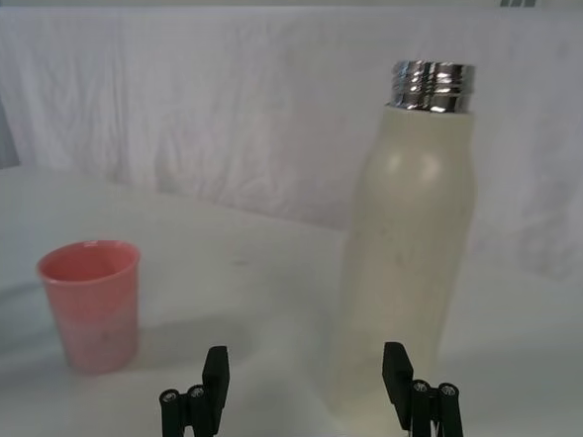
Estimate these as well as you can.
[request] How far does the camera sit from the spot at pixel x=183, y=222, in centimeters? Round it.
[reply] 58 cm.
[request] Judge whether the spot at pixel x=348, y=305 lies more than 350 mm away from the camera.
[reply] No.
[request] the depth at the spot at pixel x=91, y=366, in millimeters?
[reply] 288 mm.
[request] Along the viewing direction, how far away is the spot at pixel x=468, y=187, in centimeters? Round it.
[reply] 18 cm.
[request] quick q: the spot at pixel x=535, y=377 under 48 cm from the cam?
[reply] Yes.
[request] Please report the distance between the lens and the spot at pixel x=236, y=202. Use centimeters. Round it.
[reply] 72 cm.
